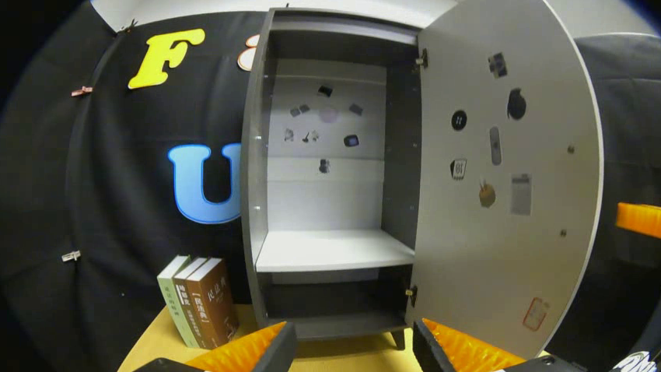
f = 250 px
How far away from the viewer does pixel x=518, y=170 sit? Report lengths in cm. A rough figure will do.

25 cm

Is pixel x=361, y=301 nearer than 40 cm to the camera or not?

No

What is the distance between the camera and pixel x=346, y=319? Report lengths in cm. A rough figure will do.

52 cm

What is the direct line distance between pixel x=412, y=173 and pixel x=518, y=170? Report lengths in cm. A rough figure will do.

32 cm

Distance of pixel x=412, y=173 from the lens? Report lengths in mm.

562 mm

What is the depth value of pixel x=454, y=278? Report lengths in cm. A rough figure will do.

36 cm

